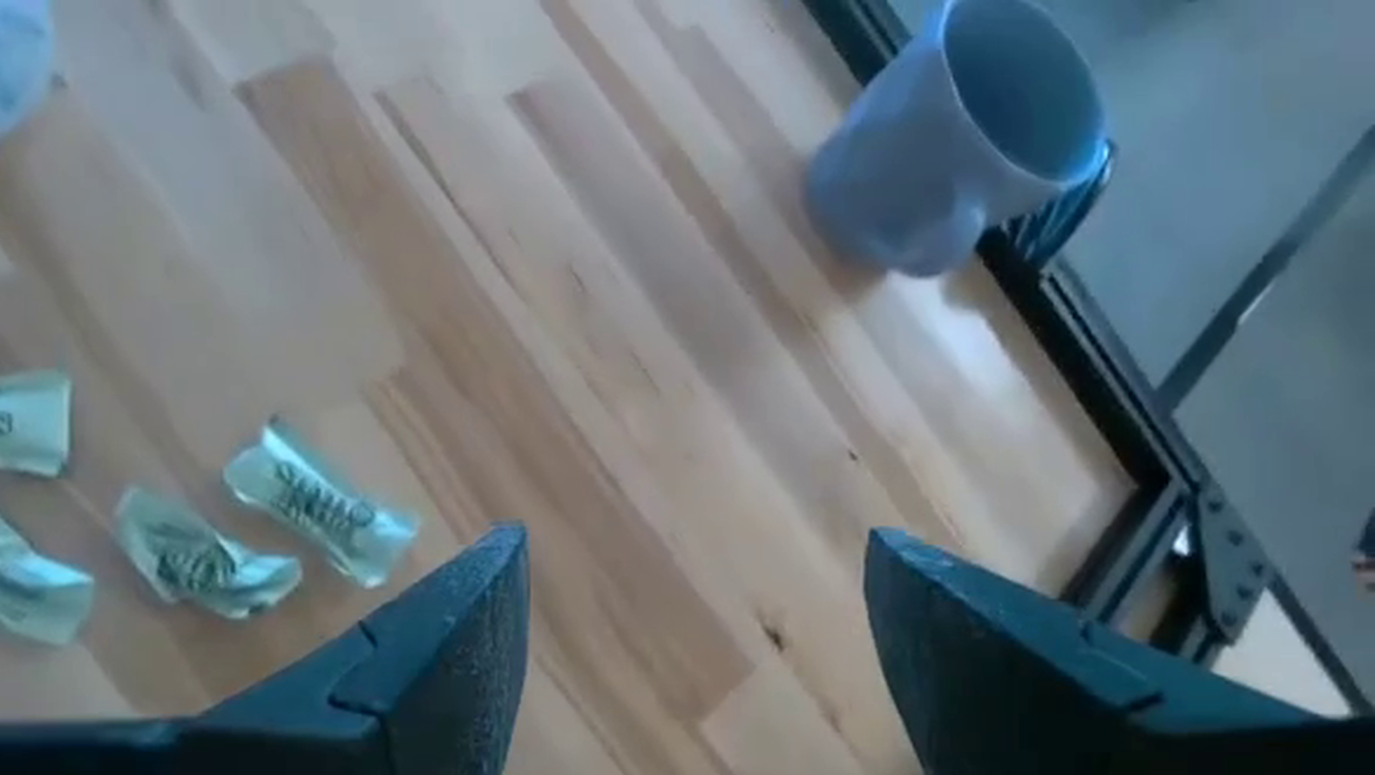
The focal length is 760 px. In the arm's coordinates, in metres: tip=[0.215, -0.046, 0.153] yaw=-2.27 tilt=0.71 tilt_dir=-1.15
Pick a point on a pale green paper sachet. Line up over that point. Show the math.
Pale green paper sachet: at (198, 567)
Spot straight below the gripper: (494, 602)
Error right in the image ≈ -0.091 m
Error up in the image ≈ 0.009 m
Image right, in the arm's axes = (cos(yaw), sin(yaw)) = (cos(-2.27), sin(-2.27)) = (-0.644, -0.765)
Image up, in the arm's axes = (-sin(yaw), cos(yaw)) = (0.765, -0.644)
Move = error right × image right + error up × image up = -0.091 × (-0.644, -0.765) + 0.009 × (0.765, -0.644) = (0.065, 0.064) m
Target = tip + move = (0.215, -0.046) + (0.065, 0.064) = (0.280, 0.018) m
Length of the move = √(0.065² + 0.064²) = 0.091 m
Already lined up (within 0.02 m)? 0.091 ≥ 0.02, so no
